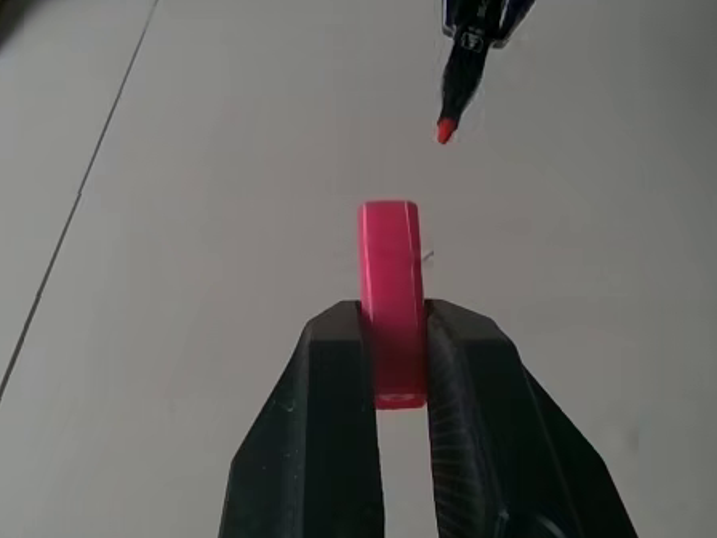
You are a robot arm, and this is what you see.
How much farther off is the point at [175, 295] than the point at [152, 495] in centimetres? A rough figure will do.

5 cm

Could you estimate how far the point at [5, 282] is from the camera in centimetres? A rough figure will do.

24 cm

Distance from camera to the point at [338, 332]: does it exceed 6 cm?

Yep

